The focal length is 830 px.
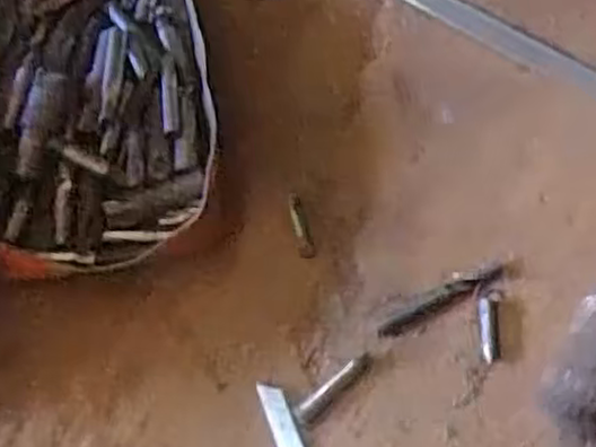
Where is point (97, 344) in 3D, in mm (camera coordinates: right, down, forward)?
(-110, 67, 462)

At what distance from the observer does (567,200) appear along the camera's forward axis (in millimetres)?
496

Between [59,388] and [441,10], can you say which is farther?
[441,10]

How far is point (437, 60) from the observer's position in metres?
0.548

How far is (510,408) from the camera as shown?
43.6 centimetres

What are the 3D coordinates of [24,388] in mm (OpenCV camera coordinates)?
(-146, 88, 451)

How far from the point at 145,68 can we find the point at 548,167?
26.1 centimetres

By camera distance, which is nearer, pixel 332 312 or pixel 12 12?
pixel 332 312

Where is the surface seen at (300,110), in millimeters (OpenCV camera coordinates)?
(2, -73, 534)

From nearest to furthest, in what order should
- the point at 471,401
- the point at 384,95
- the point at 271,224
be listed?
the point at 471,401 < the point at 271,224 < the point at 384,95

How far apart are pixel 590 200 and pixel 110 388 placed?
0.298 meters

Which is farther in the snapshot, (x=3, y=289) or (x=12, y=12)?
(x=12, y=12)

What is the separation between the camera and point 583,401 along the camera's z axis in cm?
32.1

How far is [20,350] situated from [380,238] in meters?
0.211

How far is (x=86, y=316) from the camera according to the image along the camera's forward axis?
466 millimetres

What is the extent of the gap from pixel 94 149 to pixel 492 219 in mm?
241

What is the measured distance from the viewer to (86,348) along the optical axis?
1.512 feet

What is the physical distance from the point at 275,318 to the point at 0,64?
0.229m

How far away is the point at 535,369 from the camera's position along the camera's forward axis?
1.461ft

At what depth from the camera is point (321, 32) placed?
0.566 meters

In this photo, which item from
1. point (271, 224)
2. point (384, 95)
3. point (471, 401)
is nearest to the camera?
point (471, 401)

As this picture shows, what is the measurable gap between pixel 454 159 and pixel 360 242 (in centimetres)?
8.4

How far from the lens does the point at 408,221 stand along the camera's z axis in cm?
49.7
